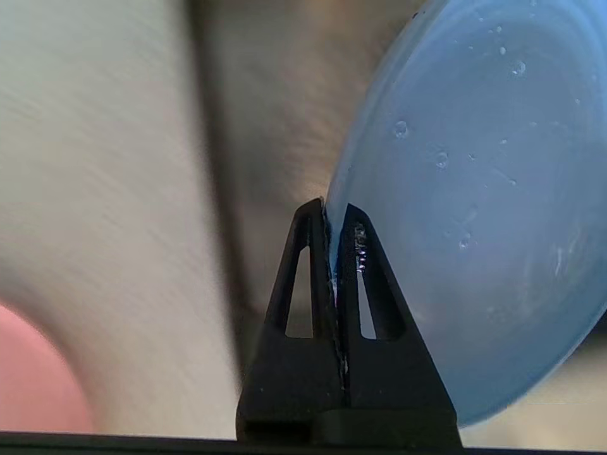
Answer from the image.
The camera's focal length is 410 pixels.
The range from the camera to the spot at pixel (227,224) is 0.27 metres.
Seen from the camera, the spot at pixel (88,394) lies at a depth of 0.26 metres.
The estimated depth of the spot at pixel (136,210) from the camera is 0.25 metres.
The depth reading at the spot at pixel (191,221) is 0.26 metres.
